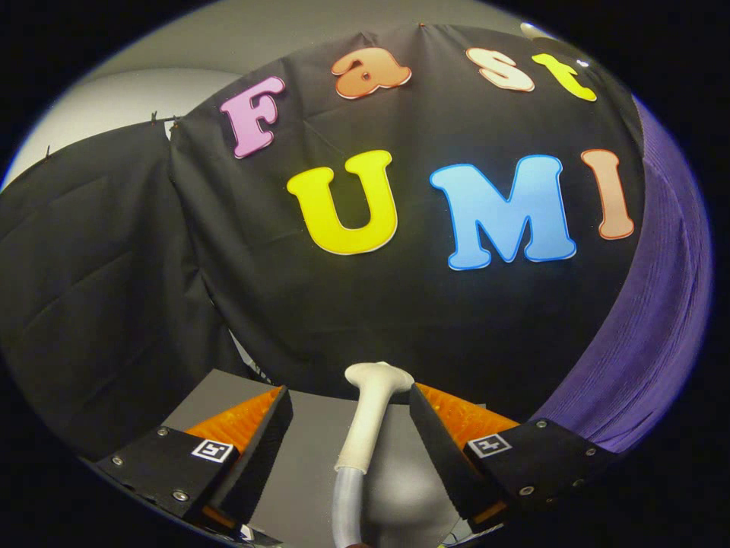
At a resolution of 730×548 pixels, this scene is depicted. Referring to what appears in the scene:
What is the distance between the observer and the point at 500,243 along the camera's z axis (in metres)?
0.54

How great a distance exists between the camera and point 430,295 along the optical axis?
2.139ft

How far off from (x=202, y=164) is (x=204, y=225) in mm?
261

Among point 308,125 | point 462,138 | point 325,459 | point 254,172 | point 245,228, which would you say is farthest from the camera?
point 245,228

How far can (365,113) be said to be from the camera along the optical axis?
20.63 inches

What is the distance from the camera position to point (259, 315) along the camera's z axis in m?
0.81

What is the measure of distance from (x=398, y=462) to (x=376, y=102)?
0.82 m

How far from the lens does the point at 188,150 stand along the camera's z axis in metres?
0.64

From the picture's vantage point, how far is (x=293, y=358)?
0.84 m

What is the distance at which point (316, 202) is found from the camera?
2.120 ft

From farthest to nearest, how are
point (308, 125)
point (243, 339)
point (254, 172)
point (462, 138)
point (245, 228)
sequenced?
point (243, 339)
point (245, 228)
point (254, 172)
point (308, 125)
point (462, 138)

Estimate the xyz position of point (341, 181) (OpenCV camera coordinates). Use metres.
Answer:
(-0.059, -0.279, 0.612)

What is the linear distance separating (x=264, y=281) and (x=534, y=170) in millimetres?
860

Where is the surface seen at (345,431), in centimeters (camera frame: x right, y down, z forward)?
(-2.1, 24.0, 26.9)

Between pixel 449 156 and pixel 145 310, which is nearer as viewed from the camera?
pixel 449 156

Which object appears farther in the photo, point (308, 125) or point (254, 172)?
point (254, 172)

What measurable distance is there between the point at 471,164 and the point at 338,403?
630mm

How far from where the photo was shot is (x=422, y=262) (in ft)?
2.08

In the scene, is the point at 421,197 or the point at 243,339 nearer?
the point at 421,197

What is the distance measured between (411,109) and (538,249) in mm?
504

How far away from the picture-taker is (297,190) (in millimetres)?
643

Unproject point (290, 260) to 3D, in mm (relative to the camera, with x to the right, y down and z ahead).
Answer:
(-223, -47, 728)

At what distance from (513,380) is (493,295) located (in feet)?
1.13
